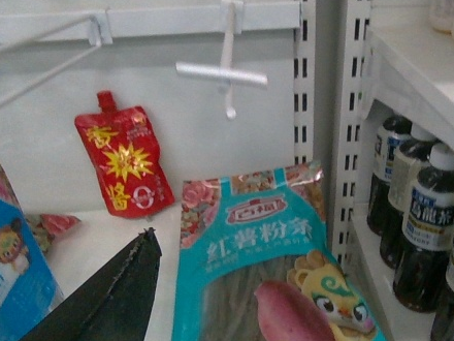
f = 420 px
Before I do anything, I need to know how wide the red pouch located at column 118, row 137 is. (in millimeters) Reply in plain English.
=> Measured across, the red pouch located at column 118, row 137 comes to 87 millimeters.
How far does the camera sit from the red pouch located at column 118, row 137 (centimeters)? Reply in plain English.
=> The red pouch located at column 118, row 137 has a depth from the camera of 52.9 centimeters.
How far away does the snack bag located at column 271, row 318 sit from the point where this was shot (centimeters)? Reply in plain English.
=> In camera coordinates, the snack bag located at column 271, row 318 has a depth of 36.8 centimeters.
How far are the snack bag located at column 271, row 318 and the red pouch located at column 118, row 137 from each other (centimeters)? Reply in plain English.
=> Between the snack bag located at column 271, row 318 and the red pouch located at column 118, row 137, the distance is 30.8 centimeters.
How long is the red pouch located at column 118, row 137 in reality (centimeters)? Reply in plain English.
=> At full length, the red pouch located at column 118, row 137 measures close to 17.2 centimeters.
